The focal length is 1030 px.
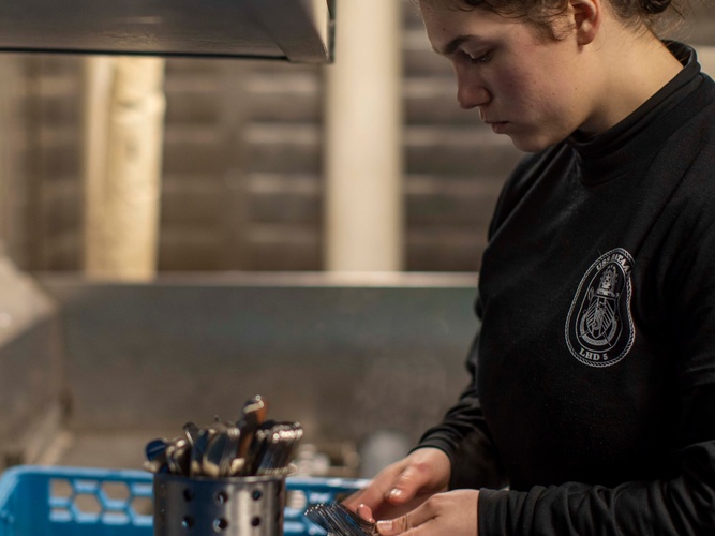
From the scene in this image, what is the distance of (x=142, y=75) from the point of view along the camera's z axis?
3309 mm

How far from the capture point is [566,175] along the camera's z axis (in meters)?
1.13

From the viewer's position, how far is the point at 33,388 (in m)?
2.08

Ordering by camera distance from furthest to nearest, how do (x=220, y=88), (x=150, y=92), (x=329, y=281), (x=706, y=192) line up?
(x=220, y=88)
(x=150, y=92)
(x=329, y=281)
(x=706, y=192)

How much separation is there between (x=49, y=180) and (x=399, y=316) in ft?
7.27

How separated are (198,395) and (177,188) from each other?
7.86 feet

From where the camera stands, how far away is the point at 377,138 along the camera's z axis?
3793 millimetres

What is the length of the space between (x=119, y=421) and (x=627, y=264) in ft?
5.21

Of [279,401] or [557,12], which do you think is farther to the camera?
[279,401]

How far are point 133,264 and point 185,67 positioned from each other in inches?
57.3

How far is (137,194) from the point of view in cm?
339

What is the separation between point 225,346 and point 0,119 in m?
0.81

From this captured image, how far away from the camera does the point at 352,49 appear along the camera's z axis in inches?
147

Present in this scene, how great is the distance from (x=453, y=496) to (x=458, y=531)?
4 centimetres

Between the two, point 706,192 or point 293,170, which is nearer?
point 706,192

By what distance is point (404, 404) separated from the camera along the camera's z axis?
2253 mm

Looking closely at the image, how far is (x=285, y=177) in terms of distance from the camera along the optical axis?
14.8 feet

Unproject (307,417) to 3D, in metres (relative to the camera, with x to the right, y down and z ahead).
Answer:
(-0.11, 0.33, 2.28)

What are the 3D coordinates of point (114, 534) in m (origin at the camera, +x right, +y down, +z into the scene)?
(-0.34, 0.37, 1.46)

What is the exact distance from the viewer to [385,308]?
2232 mm

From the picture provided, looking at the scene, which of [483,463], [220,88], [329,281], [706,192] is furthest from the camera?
[220,88]

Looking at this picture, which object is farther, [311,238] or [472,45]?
[311,238]

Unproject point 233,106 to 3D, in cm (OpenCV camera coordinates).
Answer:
(-54, -70, 450)
